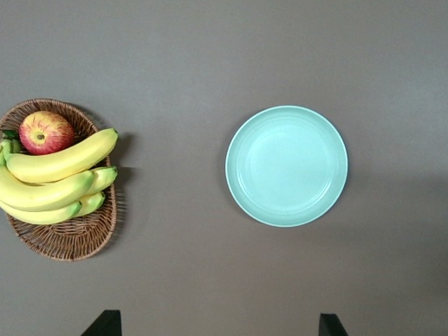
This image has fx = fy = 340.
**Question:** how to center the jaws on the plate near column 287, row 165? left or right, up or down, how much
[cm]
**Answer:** 8.6 centimetres to the right, then 9.3 centimetres up

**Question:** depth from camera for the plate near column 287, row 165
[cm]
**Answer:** roughly 56.6 centimetres

